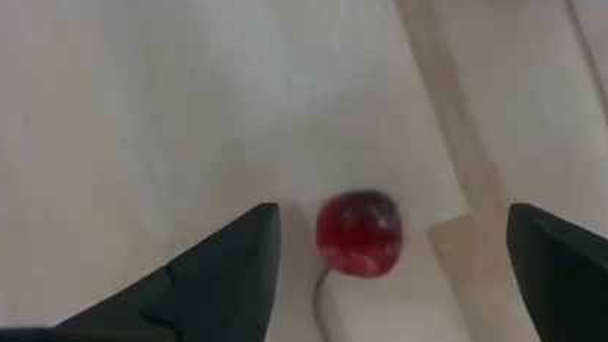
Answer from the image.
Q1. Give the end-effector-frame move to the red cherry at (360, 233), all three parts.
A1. left 0.011 m, then down 0.009 m, then forward 0.012 m

